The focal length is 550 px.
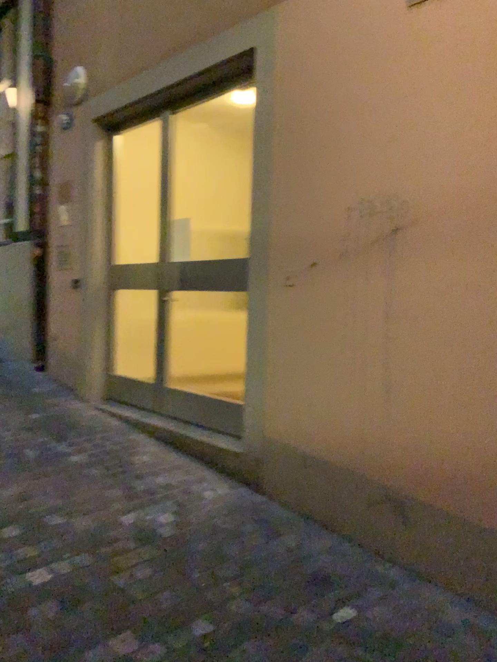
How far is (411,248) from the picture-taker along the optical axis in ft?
7.64

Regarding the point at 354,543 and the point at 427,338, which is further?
the point at 354,543

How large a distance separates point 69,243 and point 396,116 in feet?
9.41

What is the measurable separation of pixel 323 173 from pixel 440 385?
113cm

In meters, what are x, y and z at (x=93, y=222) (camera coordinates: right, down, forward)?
(-1.22, -0.80, 4.36)

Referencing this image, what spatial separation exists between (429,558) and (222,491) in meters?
1.11

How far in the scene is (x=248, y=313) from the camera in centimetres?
292

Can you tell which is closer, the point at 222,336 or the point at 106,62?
the point at 222,336

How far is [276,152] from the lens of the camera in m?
2.85

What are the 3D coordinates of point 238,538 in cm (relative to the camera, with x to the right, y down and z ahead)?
(-4, 96, 248)

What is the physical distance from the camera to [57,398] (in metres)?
4.34

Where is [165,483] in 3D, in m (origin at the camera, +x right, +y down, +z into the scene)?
(-0.44, 0.86, 2.96)

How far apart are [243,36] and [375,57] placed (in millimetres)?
1057

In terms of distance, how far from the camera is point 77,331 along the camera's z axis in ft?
14.4

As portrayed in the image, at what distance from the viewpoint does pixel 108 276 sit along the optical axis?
4477 millimetres

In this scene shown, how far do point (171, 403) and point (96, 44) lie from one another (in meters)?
2.82

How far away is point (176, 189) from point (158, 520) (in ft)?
7.55

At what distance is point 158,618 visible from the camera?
6.19 feet

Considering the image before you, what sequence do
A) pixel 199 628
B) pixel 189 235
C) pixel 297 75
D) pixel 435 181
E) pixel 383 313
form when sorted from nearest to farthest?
pixel 199 628, pixel 435 181, pixel 383 313, pixel 297 75, pixel 189 235

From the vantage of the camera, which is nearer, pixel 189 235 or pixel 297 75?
pixel 297 75

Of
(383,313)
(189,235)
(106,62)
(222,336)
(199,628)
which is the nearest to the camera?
(199,628)

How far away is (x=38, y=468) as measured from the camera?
120 inches

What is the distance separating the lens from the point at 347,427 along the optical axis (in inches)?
101
